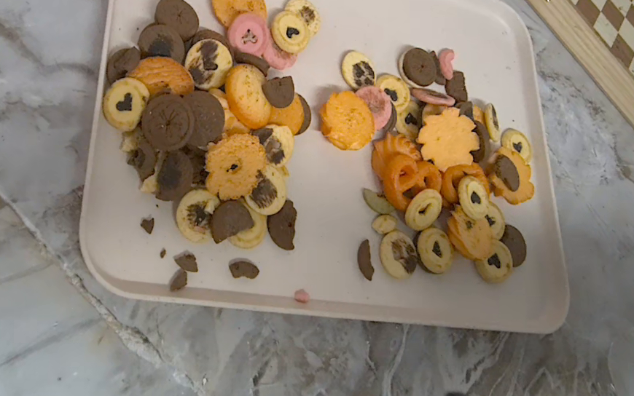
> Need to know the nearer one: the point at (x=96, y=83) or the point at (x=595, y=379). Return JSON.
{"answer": "point at (x=96, y=83)"}
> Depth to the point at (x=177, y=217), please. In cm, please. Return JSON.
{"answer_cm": 28.4}
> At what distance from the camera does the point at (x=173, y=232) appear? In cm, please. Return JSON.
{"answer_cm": 28.5}
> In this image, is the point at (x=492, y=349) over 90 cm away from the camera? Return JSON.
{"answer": false}
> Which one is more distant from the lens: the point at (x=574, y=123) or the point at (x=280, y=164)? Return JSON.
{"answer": "point at (x=574, y=123)"}
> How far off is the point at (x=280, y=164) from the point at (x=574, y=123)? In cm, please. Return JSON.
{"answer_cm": 33.1}
